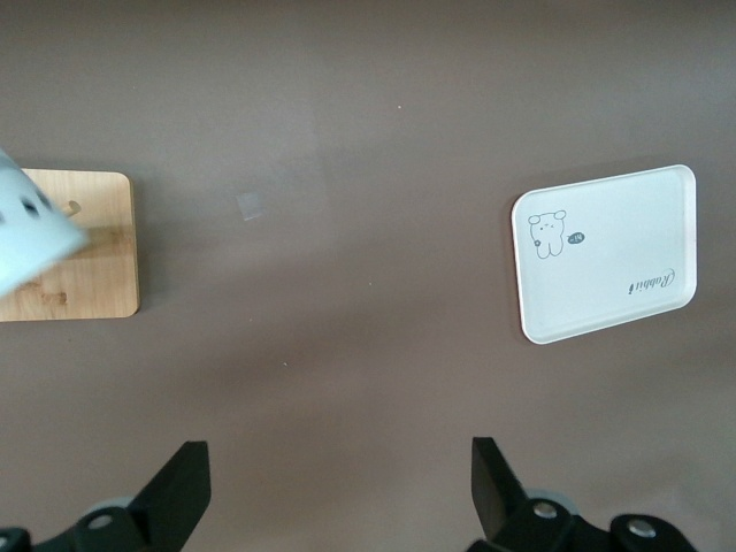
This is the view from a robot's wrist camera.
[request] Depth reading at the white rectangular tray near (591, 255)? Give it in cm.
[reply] 64.3
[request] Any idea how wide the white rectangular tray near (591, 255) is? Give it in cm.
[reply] 21.7
